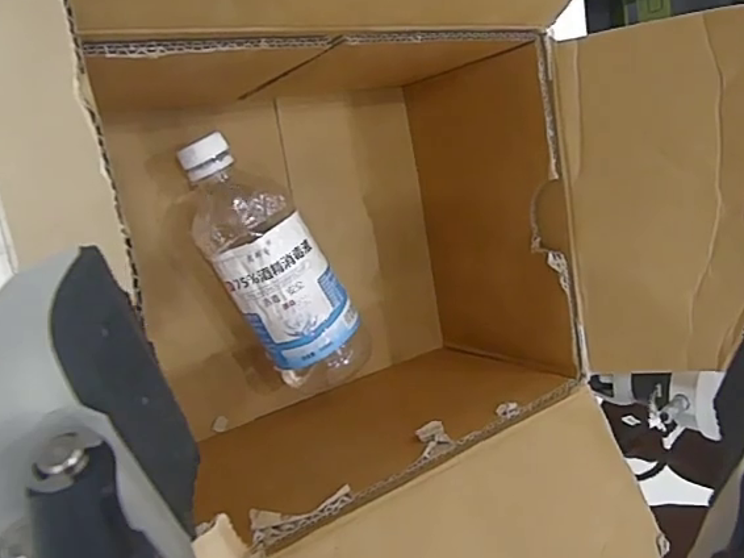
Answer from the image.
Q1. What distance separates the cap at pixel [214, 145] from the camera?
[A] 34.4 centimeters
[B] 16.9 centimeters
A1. [A] 34.4 centimeters

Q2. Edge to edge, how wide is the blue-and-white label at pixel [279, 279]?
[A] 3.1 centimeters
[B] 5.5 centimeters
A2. [B] 5.5 centimeters

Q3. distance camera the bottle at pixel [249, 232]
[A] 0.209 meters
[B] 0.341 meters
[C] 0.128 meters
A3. [B] 0.341 meters

